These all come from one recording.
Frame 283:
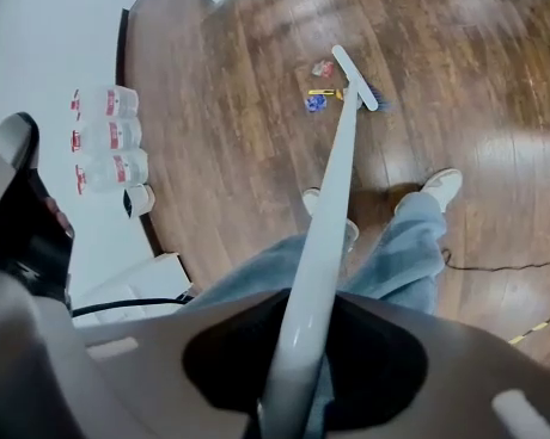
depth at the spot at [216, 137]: 84.0 cm
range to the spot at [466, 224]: 42.8 cm
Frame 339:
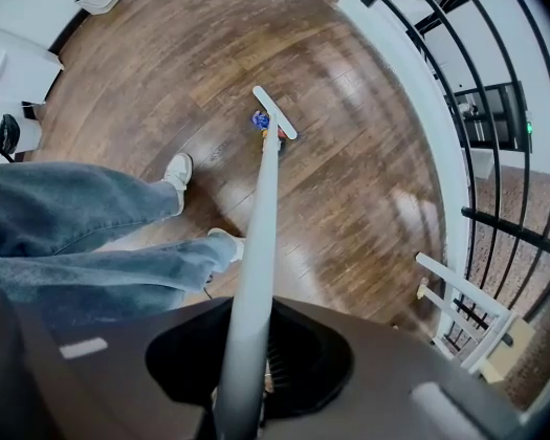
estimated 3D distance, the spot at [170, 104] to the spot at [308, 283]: 108.9 cm
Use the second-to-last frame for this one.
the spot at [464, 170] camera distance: 38.2 cm
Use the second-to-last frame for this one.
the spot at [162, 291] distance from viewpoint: 132.7 cm
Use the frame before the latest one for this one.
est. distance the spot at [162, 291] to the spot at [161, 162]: 96.5 cm
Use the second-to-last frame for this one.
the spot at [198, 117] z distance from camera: 85.6 cm
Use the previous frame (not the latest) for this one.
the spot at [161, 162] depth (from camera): 115.7 cm
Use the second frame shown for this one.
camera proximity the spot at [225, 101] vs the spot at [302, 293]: the spot at [225, 101]
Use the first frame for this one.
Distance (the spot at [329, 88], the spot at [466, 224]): 71.2 cm
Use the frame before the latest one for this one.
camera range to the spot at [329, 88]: 52.2 cm
